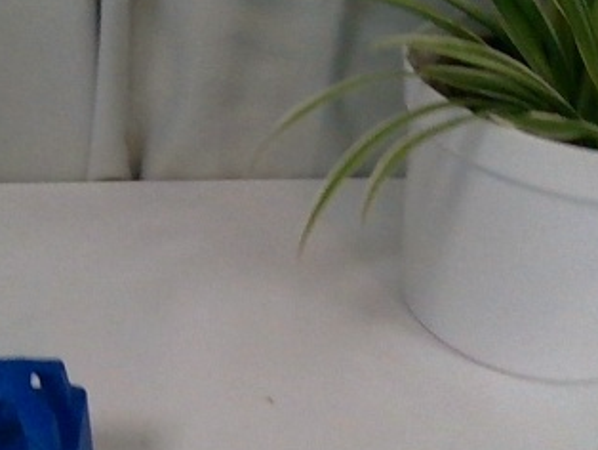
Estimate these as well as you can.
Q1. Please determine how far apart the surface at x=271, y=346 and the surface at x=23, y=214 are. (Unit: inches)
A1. The direct distance between the surface at x=271, y=346 and the surface at x=23, y=214 works out to 8 inches.

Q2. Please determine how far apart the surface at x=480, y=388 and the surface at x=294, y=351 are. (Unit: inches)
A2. The direct distance between the surface at x=480, y=388 and the surface at x=294, y=351 works out to 4 inches.

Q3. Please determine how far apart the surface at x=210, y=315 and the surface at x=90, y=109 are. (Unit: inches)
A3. The direct distance between the surface at x=210, y=315 and the surface at x=90, y=109 works out to 7 inches.

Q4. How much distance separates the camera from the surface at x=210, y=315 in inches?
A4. The surface at x=210, y=315 has a depth from the camera of 16 inches.

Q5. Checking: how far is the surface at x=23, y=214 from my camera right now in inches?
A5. The picture puts the surface at x=23, y=214 at a depth of 19 inches.

